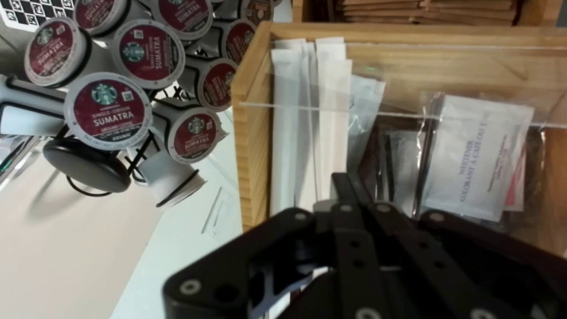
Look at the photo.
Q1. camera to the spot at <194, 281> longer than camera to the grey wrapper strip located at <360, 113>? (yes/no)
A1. No

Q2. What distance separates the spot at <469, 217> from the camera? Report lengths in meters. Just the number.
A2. 0.186

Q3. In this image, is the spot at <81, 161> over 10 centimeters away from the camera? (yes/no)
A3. Yes

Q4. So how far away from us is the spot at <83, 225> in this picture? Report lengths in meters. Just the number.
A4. 0.659

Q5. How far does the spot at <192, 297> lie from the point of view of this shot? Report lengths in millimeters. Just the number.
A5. 82

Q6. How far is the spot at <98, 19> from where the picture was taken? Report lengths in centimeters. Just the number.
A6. 24.6

